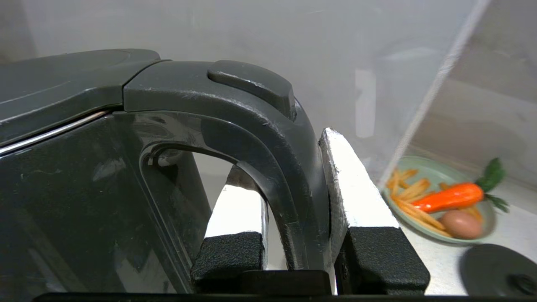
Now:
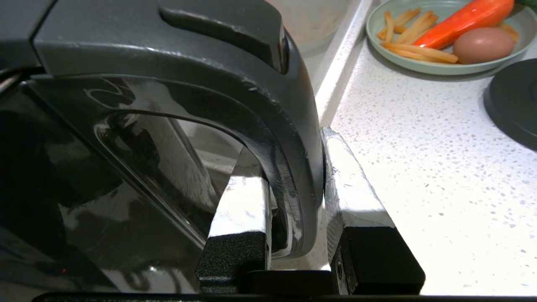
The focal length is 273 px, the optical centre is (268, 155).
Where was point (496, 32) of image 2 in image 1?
[470, 218]
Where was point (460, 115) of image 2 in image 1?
[442, 275]
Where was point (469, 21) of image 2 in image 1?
[453, 201]
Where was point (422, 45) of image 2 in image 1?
[418, 206]
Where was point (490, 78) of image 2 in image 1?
[464, 248]
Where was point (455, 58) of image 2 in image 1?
[442, 227]
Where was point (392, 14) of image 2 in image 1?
[399, 168]
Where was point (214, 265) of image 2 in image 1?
on the gripper
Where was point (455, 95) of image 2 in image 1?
[439, 255]
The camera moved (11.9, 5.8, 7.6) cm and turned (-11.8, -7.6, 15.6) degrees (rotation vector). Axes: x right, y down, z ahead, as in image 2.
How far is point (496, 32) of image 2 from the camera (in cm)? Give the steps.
In image 1: (470, 218)
Lens distortion: small
Corrected for the turn = (470, 218) rotated by (11.8, 7.6, -15.6) degrees = (534, 98)
Disparity in y = 98 - 32 = 66 px
Pixels from centre = 98 - 155 = -57 px
Depth = (focal length · move down - pixels from centre · move ahead) / disparity = (273 · 5.8 - (-57) · 7.6) / 66 = (1583.4 - (-433.2)) / 66 = 2016.6 / 66 = 30.6 cm
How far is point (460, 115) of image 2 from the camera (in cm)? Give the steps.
In image 1: (442, 275)
Lens distortion: small
Corrected for the turn = (442, 275) rotated by (11.8, 7.6, -15.6) degrees = (507, 165)
Disparity in y = 165 - 115 = 50 px
Pixels from centre = 165 - 155 = 10 px
Depth = (focal length · move down - pixels from centre · move ahead) / disparity = (273 · 5.8 - 10 · 7.6) / 50 = (1583.4 - 76) / 50 = 1507.4 / 50 = 30.1 cm
